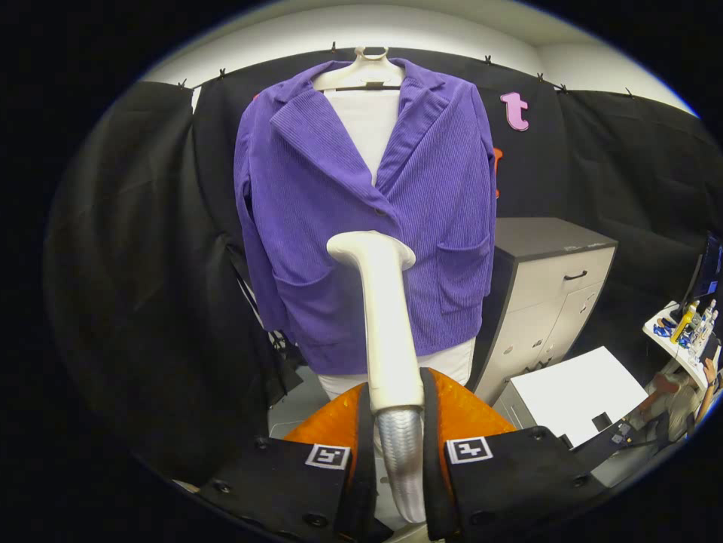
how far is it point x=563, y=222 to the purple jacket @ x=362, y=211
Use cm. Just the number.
86.2

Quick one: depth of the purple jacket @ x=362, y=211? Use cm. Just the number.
34.8

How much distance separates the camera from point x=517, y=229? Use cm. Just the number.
60.2

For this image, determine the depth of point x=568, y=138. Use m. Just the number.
0.899

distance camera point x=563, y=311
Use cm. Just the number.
58.6

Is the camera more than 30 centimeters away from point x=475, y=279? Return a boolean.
True

